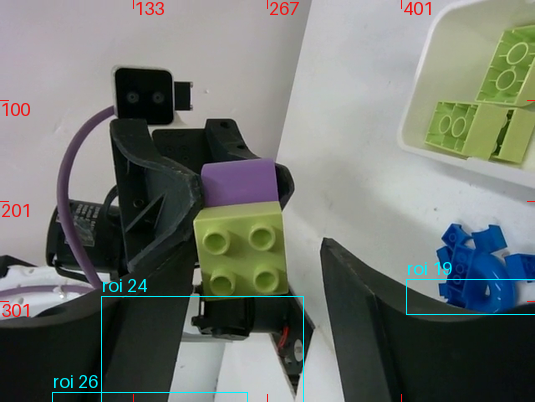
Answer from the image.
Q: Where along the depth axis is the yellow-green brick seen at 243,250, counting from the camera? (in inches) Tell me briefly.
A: It's 5 inches away.
